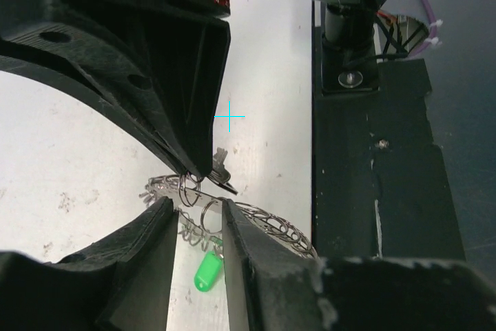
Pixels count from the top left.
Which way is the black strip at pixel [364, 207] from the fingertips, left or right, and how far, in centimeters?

right by 17.6 centimetres

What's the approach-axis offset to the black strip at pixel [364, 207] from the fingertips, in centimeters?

around 9.3 centimetres

